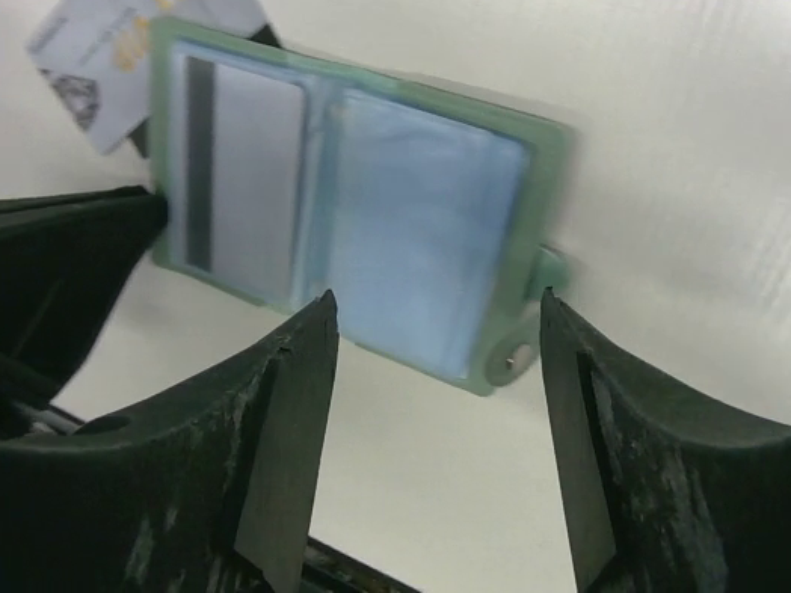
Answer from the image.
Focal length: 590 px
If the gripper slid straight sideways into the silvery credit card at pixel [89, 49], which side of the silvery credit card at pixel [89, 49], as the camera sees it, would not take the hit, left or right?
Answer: left
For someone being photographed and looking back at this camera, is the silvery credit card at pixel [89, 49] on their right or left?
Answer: right
